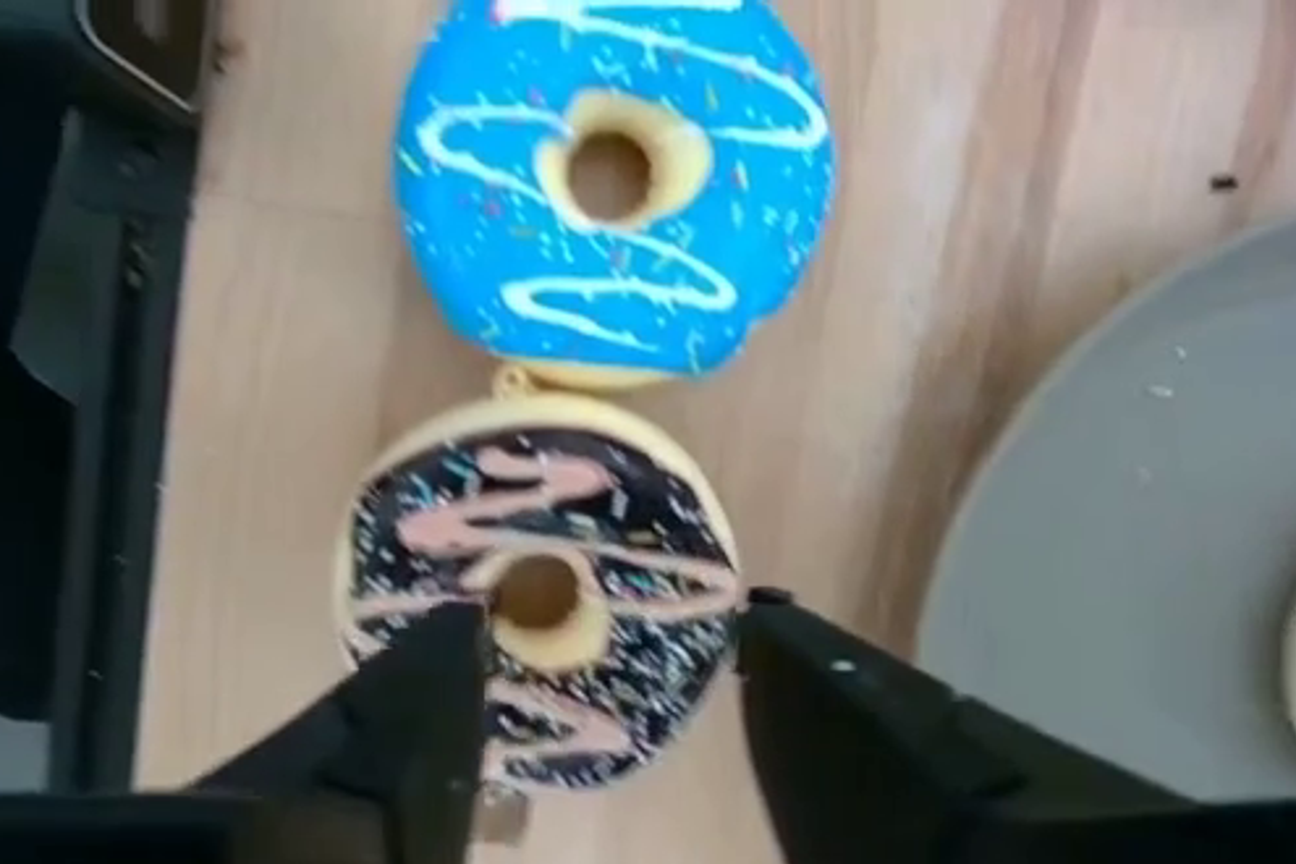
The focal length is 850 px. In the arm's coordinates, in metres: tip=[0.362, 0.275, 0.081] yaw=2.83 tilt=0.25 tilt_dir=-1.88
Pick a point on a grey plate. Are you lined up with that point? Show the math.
Grey plate: pixel (1163, 498)
Spot straight below the gripper: (590, 546)
Gap right in the picture ≈ 0.129 m
Gap up in the picture ≈ 0.005 m
Picture right, in the arm's axes = (cos(yaw), sin(yaw)) = (cos(2.83), sin(2.83)) = (-0.952, 0.307)
Picture up, in the arm's axes = (-sin(yaw), cos(yaw)) = (-0.307, -0.952)
Move = gap right · picture right + gap up · picture up = 0.129 · (-0.952, 0.307) + 0.005 · (-0.307, -0.952) = (-0.124, 0.035) m
Goal = tip + move = (0.362, 0.275) + (-0.124, 0.035) = (0.238, 0.310) m
Distance to move = √((-0.124)² + 0.035²) = 0.129 m
Lined up (within 0.02 m)? 0.129 ≥ 0.02, so no
